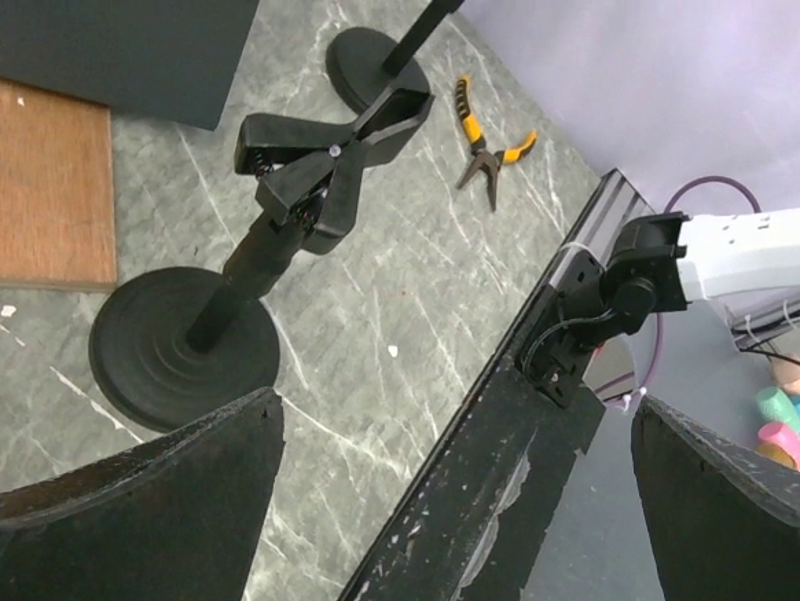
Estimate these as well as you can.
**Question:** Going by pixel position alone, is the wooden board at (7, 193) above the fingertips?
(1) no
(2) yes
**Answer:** (2)

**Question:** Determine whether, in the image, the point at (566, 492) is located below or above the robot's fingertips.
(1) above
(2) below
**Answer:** (2)

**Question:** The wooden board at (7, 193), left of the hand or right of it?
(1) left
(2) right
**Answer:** (1)

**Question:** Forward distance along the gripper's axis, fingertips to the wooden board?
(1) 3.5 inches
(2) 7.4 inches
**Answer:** (2)

